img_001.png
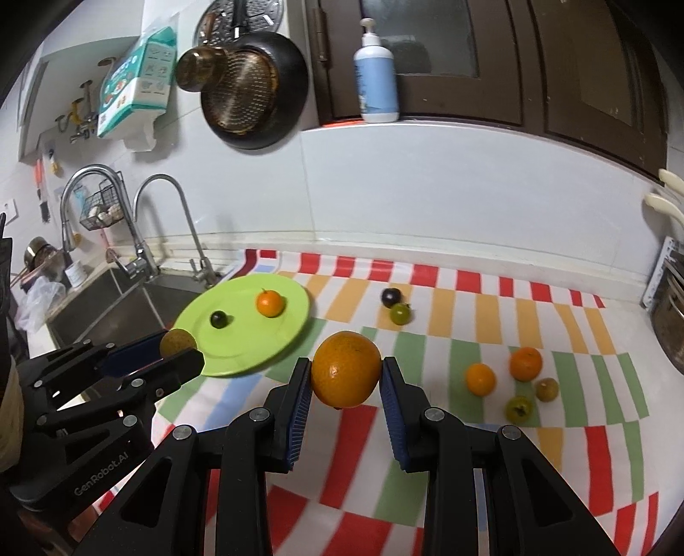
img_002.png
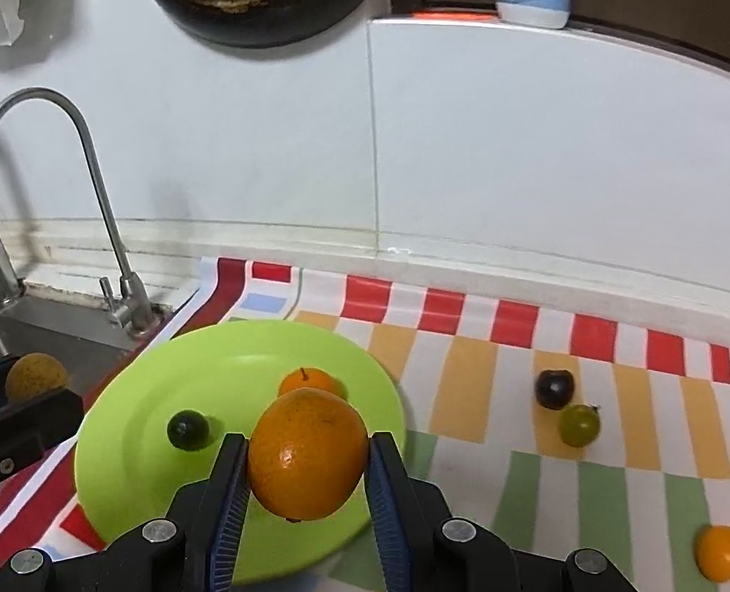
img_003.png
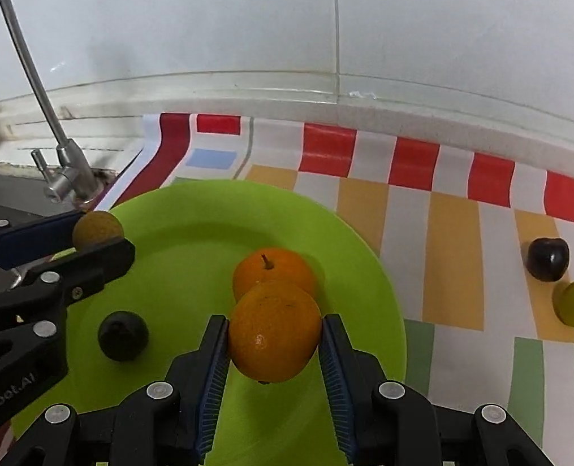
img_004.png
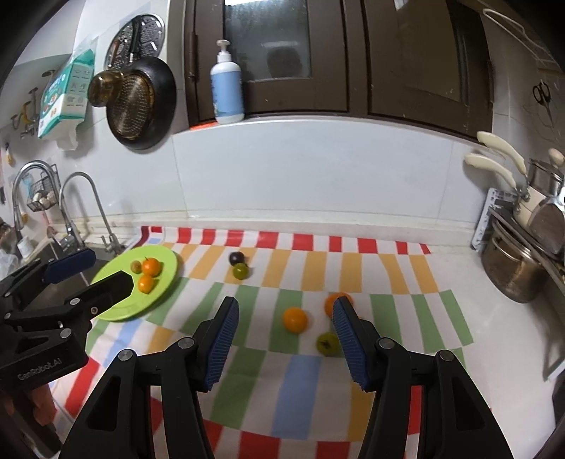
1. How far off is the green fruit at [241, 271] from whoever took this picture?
The green fruit at [241, 271] has a depth from the camera of 363 millimetres.
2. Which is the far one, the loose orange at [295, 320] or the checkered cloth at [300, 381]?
Between the loose orange at [295, 320] and the checkered cloth at [300, 381], the object deeper in the scene is the loose orange.
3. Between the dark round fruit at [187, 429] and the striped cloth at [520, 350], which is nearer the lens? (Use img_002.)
Between the striped cloth at [520, 350] and the dark round fruit at [187, 429], the one more in the foreground is the dark round fruit.
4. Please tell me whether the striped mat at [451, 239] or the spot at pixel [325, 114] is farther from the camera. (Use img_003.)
Between the striped mat at [451, 239] and the spot at pixel [325, 114], the greater distance from the camera belongs to the spot at pixel [325, 114].
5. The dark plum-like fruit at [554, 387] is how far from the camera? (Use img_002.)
The camera is separated from the dark plum-like fruit at [554, 387] by 295 millimetres.
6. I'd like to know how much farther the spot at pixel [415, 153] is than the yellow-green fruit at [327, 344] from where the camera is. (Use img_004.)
The distance from the camera to the spot at pixel [415, 153] exceeds that to the yellow-green fruit at [327, 344] by 107 millimetres.
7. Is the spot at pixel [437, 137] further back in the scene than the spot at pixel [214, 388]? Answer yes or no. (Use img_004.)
Yes
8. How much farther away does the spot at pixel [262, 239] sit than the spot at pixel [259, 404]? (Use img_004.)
How much farther the spot at pixel [262, 239] is than the spot at pixel [259, 404] from the camera: 271 millimetres.
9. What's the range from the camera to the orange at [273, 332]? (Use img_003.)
Measured from the camera, the orange at [273, 332] is 100 millimetres away.
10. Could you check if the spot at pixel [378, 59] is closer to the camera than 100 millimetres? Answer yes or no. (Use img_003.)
No
